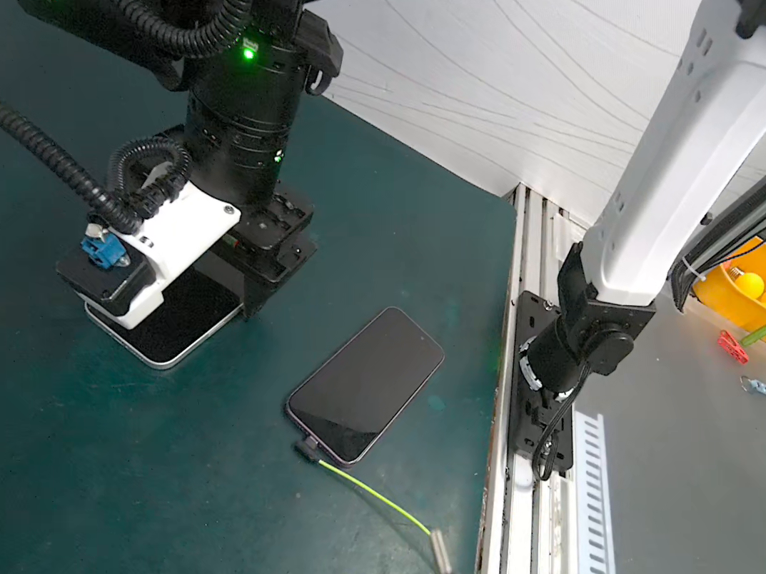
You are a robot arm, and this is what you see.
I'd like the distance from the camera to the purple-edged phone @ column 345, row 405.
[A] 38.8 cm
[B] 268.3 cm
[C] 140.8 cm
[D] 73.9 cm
A
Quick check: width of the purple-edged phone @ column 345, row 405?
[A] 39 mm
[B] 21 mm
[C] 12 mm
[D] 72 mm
D
